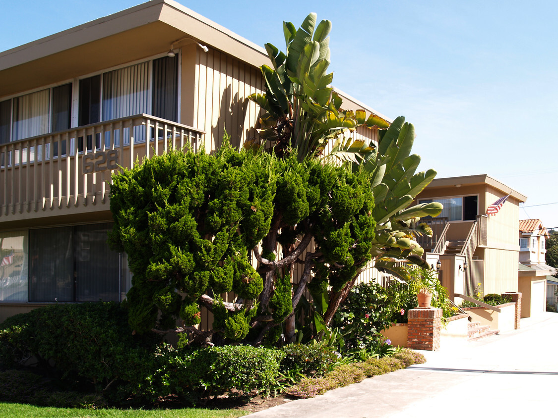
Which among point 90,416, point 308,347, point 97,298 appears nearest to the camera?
point 90,416

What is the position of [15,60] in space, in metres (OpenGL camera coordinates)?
(-5.42, 3.06, -10.88)

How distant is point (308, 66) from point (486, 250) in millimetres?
18436

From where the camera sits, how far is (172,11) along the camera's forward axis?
8.93 metres

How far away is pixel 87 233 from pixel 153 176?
400cm

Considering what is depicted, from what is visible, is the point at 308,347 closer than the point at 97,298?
Yes

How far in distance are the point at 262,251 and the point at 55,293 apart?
5.06 metres

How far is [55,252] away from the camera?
1095 centimetres

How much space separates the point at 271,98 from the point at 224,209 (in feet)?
13.0

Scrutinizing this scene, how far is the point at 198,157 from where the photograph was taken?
7309 millimetres

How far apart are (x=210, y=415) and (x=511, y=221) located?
26.4 meters

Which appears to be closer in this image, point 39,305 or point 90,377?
point 90,377

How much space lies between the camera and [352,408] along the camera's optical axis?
23.0 feet

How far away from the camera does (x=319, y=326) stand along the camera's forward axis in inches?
378

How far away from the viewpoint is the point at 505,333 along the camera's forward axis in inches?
725

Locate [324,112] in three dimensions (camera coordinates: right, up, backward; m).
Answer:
(0.81, 1.73, -9.52)

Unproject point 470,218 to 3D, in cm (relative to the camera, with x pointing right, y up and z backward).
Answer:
(913, -44, -2520)

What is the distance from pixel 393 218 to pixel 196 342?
16.4 ft

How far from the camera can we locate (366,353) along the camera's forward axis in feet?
34.0

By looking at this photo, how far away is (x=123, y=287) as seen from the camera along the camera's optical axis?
9891 mm

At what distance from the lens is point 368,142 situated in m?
14.4

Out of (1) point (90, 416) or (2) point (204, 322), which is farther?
(2) point (204, 322)

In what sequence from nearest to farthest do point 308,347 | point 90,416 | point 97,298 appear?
point 90,416 → point 308,347 → point 97,298
